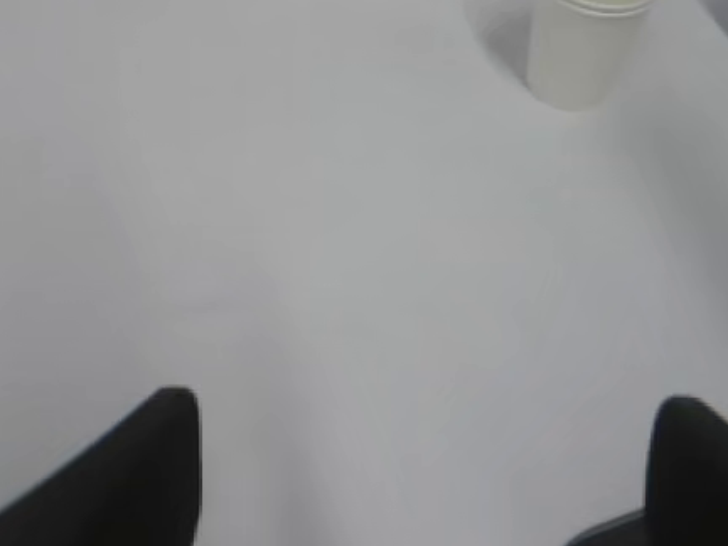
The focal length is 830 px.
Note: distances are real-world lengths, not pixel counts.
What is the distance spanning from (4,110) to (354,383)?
0.25 metres

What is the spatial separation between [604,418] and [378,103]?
218 millimetres

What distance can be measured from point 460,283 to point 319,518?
5.05 inches

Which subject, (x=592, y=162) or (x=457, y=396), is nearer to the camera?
(x=457, y=396)

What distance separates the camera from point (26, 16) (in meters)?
0.51

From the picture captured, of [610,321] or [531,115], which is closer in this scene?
[610,321]

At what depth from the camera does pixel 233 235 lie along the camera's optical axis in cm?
41.9

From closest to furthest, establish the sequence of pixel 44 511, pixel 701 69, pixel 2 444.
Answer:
1. pixel 44 511
2. pixel 2 444
3. pixel 701 69

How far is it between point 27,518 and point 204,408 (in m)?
0.29

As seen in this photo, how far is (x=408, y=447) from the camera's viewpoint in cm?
35.8

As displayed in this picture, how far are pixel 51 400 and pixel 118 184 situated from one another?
0.12 m

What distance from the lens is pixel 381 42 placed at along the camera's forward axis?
1.653 ft

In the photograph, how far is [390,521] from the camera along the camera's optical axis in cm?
34.1

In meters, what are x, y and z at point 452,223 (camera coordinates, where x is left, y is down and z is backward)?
(-0.046, -0.026, -0.425)

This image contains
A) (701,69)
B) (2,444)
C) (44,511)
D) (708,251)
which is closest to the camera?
(44,511)

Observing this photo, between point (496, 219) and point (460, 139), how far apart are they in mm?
59

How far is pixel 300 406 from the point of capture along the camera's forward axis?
0.37 meters

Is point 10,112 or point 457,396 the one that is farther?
point 10,112

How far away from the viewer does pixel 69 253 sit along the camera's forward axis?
411mm

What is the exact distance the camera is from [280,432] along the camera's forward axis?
0.36 metres

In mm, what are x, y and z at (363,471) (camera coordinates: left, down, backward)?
(0, 81, -352)

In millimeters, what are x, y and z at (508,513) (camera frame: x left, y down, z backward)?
(-59, 97, -342)

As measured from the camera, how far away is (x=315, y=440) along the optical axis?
35.9 centimetres
